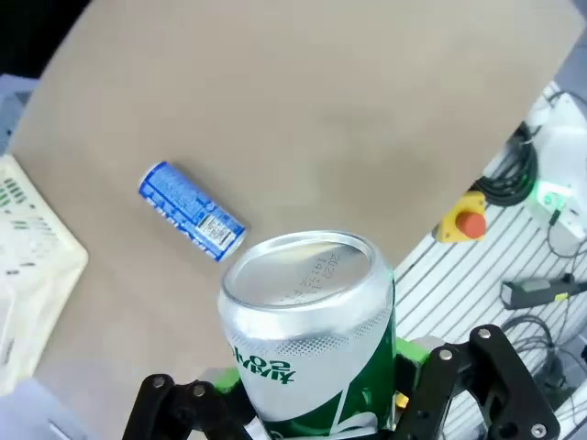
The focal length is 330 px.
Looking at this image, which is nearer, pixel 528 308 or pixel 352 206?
pixel 352 206

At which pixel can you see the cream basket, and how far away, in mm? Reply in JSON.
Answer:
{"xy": [28, 275], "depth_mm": 312}

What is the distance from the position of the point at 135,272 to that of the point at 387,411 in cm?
42.3

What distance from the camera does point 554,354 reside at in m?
0.545

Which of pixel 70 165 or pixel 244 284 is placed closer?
pixel 244 284

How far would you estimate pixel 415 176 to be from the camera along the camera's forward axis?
38.0cm

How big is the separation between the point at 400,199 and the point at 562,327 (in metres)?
0.547

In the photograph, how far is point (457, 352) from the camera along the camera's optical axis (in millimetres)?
94

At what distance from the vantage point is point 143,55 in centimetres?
37.5

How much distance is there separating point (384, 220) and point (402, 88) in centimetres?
16.3

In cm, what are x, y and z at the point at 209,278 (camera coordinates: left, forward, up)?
(11.1, 42.5, -6.9)

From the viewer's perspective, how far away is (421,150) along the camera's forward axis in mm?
374

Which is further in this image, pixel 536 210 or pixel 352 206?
pixel 536 210

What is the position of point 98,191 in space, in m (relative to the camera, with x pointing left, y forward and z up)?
(0.279, 0.416, 0.050)

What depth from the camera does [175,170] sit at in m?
0.371

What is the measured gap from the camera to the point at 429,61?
35.2 centimetres

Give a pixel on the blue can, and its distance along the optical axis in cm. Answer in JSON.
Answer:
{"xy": [192, 212], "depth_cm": 35.9}

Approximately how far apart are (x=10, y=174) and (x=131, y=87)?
261 millimetres

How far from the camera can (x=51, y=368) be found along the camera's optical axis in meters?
0.498
